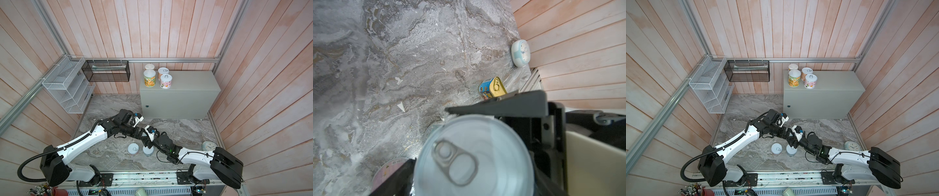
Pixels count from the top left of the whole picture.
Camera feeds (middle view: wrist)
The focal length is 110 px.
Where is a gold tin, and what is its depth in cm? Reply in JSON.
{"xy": [493, 88], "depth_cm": 30.8}
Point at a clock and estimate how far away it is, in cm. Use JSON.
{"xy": [521, 52], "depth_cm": 42.4}
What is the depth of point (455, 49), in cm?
29.4
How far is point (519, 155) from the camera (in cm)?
7.2
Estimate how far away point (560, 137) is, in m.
0.098
